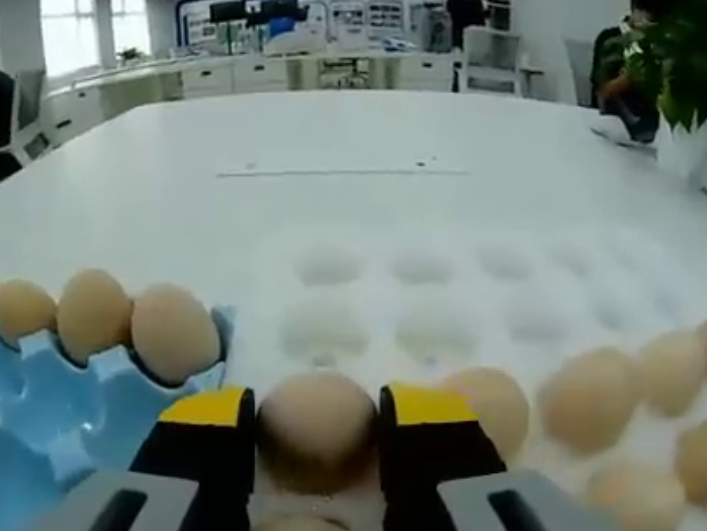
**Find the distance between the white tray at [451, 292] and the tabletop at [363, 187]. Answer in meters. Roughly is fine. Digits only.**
0.21

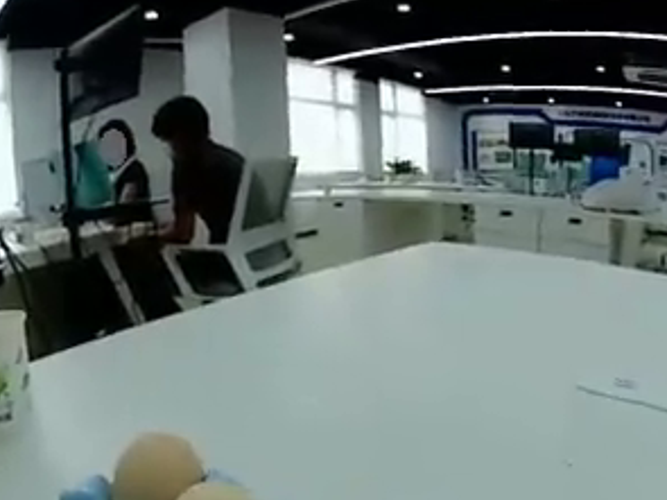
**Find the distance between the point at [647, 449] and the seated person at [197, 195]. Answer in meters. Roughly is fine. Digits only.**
1.82

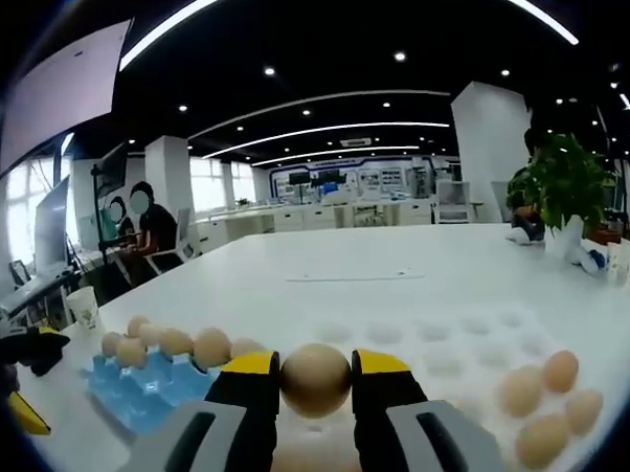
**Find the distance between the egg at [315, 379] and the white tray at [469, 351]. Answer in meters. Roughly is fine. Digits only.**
0.16

